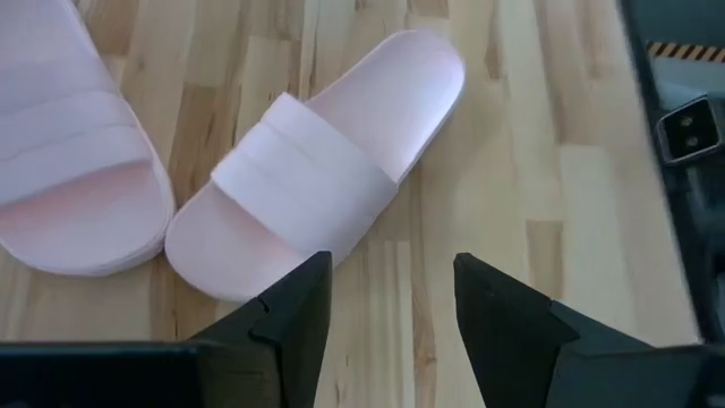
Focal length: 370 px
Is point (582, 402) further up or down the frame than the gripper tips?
Down
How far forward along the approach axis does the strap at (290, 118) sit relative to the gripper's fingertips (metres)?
0.124 metres
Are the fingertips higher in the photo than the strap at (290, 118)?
No
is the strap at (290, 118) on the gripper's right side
No
